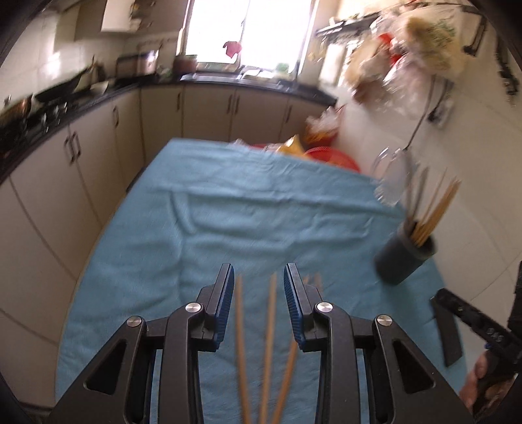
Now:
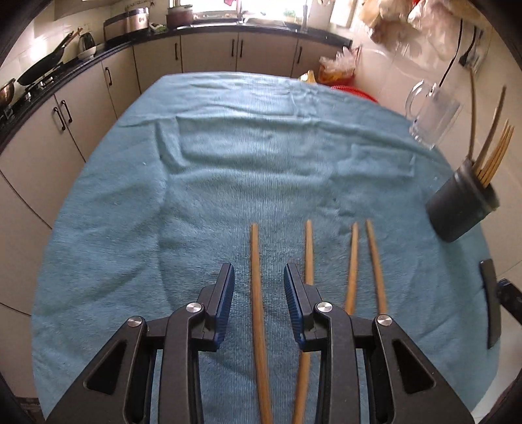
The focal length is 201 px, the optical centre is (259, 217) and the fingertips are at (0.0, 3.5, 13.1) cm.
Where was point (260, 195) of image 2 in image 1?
[244, 256]
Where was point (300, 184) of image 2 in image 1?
[270, 249]
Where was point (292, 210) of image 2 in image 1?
[263, 267]
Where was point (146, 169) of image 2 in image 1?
[165, 229]
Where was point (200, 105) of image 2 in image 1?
[203, 178]
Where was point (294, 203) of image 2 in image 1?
[266, 262]
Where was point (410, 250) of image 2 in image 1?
[352, 293]
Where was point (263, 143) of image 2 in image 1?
[248, 216]
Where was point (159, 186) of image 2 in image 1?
[176, 244]
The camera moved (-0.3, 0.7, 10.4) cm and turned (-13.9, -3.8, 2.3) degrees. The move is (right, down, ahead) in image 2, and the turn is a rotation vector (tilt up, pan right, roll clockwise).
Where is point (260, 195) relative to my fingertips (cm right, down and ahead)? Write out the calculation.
Same point in image 1: (244, 256)
Lens distortion: too large to triangulate
Estimated depth ≈ 18.4 cm
Right of the camera = (x - centre x) · depth / focal length = (260 - 259) · 18.4 / 201 = 0.1 cm
Down from the camera = (y - centre y) · depth / focal length = (195 - 217) · 18.4 / 201 = -2.0 cm
From the fingertips = (right, down, depth) - fingertips = (0.1, -2.0, 18.4) - (0.0, 3.5, 13.1) = (0.1, -5.5, 5.3) cm
Would the fingertips close on that exact spot? no
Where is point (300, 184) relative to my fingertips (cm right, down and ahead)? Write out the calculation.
Same point in image 1: (270, 249)
Lens distortion: too large to triangulate
Estimated depth ≈ 19.8 cm
Right of the camera = (x - centre x) · depth / focal length = (300 - 259) · 19.8 / 201 = 4.0 cm
Down from the camera = (y - centre y) · depth / focal length = (184 - 217) · 19.8 / 201 = -3.3 cm
From the fingertips = (right, down, depth) - fingertips = (4.0, -3.3, 19.8) - (0.0, 3.5, 13.1) = (4.0, -6.8, 6.7) cm
Would the fingertips close on that exact spot? no
